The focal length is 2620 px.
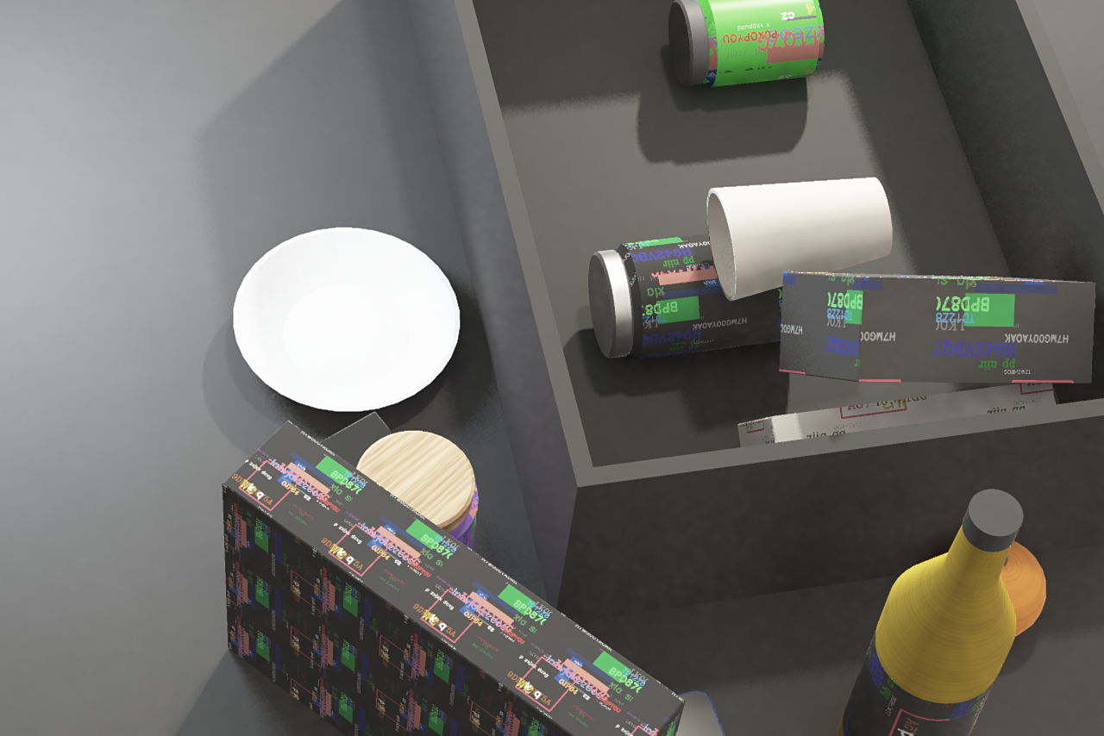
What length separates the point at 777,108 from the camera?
1.970 metres

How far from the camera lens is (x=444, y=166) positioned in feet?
6.265

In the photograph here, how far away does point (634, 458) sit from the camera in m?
1.781

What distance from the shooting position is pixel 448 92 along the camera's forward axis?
72.93 inches

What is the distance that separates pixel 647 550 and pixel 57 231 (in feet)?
1.651

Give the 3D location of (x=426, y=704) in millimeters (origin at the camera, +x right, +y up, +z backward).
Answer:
(-73, -197, -1536)

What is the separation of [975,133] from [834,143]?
0.104 m

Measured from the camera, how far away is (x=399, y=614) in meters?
1.477

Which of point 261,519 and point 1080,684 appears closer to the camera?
point 261,519

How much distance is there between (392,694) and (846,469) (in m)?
0.312

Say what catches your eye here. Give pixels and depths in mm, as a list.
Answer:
- jar (744, 40): 1925 mm
- cup (794, 230): 1716 mm

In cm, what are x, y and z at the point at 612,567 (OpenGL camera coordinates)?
(3.8, -12.6, -165.7)

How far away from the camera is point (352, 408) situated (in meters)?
1.758

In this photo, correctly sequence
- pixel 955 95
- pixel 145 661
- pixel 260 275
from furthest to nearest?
pixel 955 95 > pixel 260 275 > pixel 145 661

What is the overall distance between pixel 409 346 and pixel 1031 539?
0.443 m

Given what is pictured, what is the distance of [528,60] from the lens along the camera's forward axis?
6.481ft

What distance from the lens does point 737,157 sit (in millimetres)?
1939

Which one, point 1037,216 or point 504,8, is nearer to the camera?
point 1037,216
